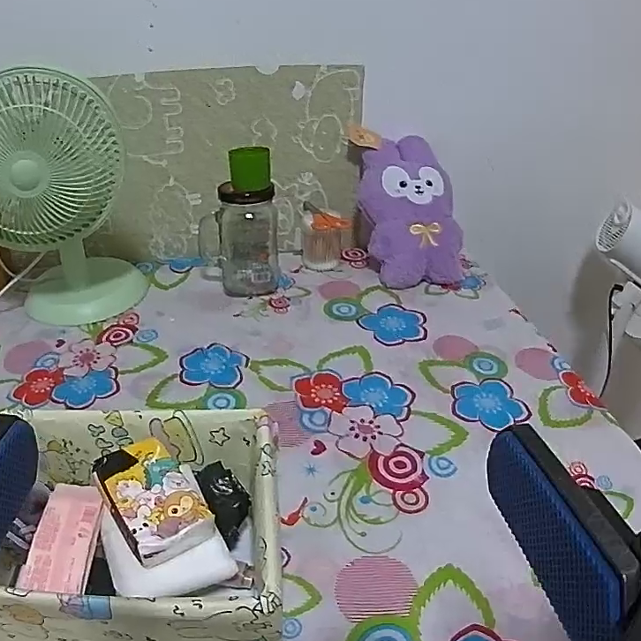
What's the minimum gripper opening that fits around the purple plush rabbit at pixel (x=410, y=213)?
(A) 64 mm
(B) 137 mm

(B) 137 mm

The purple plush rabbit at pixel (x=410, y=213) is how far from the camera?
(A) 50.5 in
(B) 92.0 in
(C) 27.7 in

(C) 27.7 in

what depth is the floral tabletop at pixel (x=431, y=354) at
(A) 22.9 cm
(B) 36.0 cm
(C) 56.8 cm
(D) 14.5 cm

(C) 56.8 cm

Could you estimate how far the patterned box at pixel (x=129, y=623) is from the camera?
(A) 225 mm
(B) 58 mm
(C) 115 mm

(A) 225 mm

